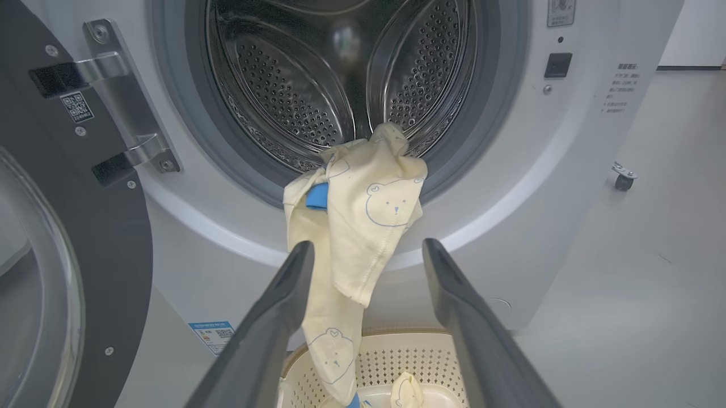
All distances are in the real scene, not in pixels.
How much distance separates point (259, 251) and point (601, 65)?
0.364 m

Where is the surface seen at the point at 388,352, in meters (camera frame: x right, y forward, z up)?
(0.034, 0.374, -0.184)

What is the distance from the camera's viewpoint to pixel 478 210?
0.295 metres

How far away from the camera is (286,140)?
12.34 inches

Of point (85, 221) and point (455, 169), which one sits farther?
point (455, 169)

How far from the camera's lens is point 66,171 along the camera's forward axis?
176 mm

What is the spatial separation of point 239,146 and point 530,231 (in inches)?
12.61

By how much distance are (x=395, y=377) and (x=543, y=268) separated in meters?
0.256

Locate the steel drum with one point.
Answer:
(341,73)

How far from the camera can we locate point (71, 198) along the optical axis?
0.589ft

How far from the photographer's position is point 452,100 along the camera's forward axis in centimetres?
27.8

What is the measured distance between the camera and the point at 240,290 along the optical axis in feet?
1.199

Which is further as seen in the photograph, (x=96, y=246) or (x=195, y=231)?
(x=195, y=231)

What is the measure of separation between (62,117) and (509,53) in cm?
32.8

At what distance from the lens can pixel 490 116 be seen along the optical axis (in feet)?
0.792

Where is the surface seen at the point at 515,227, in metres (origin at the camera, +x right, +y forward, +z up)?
(0.162, 0.295, -0.011)

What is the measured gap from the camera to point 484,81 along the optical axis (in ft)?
0.809
